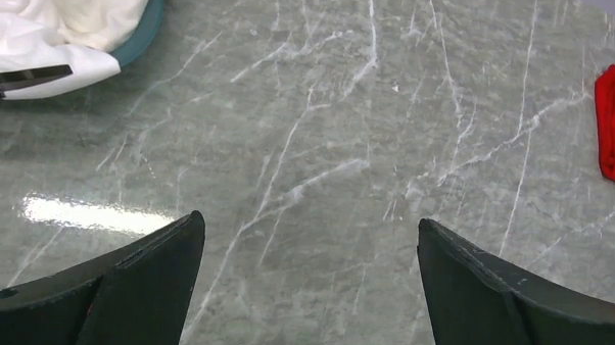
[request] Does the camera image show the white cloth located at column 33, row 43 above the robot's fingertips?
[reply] yes
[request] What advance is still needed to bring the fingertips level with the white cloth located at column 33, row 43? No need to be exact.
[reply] 6 inches
